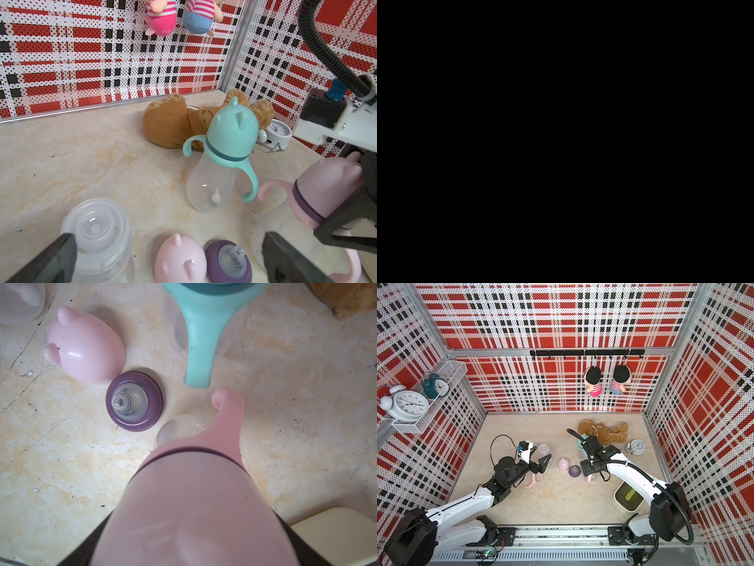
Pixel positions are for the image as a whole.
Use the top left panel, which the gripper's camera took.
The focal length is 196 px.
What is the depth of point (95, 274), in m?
0.139
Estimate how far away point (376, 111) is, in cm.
17.1
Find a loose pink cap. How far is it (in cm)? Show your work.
Position in the image: (180, 268)
Endpoints: (155, 257), (204, 278)
Apparent span = sqrt((204 - 155)^2 + (278 - 257)^2) = 53 px
True span: about 6.2 cm
Depth = focal length * true span / apparent span = 196 * 6.2 / 53 = 22.9 cm
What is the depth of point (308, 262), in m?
0.072
